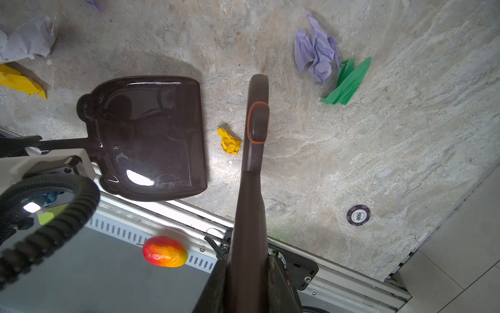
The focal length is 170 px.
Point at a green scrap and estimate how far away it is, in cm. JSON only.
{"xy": [351, 75], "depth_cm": 22.4}
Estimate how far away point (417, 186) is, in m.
0.294
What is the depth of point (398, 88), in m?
0.250
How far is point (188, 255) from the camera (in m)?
0.338
